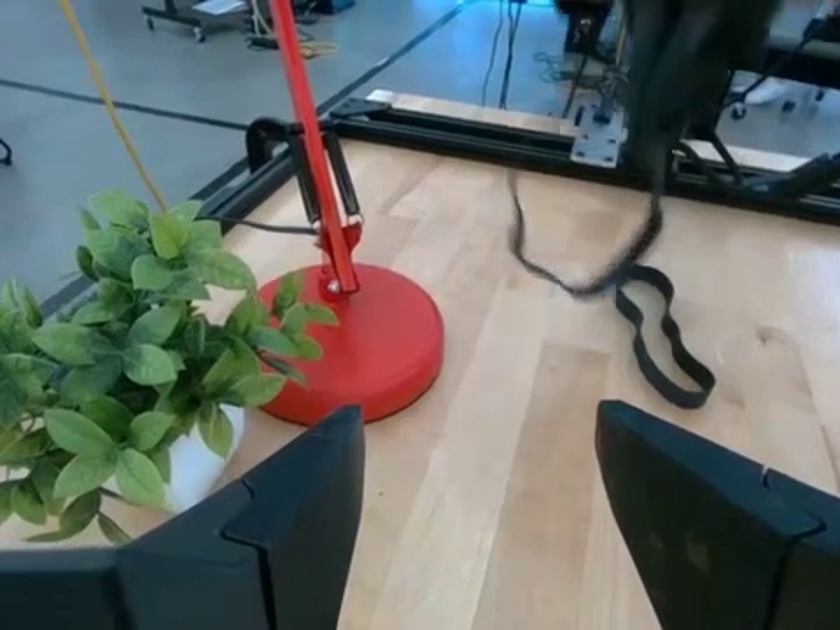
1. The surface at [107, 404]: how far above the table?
About 0.111 m.
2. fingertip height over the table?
About 0.197 m.
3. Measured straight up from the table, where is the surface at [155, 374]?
About 0.131 m.
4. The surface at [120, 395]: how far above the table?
About 0.108 m.
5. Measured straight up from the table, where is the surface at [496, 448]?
About 0.000 m.
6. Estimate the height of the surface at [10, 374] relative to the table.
About 0.133 m.
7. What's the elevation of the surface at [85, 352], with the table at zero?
About 0.135 m.
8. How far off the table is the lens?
About 0.282 m.
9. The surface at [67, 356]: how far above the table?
About 0.137 m.
